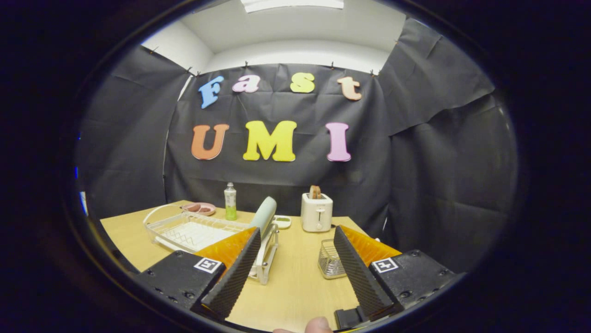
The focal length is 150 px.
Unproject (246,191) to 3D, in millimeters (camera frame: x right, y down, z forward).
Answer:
(-342, 154, 908)

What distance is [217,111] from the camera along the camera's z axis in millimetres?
900

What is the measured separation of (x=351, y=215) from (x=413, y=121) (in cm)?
79.4

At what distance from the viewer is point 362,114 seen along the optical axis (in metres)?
0.891

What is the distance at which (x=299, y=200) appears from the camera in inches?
36.22

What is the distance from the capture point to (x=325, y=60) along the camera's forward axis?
930 millimetres

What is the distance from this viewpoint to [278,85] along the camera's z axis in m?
0.914

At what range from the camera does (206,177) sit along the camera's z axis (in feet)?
2.917

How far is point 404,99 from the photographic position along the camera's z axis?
654 millimetres

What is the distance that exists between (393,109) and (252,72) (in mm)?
1128

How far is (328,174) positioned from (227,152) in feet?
2.231

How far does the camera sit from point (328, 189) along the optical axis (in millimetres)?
922

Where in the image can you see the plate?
(264,213)

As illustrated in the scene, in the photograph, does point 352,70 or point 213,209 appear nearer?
point 213,209

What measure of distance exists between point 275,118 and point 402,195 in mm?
1013

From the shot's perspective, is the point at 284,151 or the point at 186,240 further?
the point at 284,151

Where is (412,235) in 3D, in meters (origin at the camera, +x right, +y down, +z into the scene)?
(0.660, 0.432, 0.593)

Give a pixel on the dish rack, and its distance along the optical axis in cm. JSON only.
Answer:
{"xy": [194, 231], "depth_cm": 41.2}
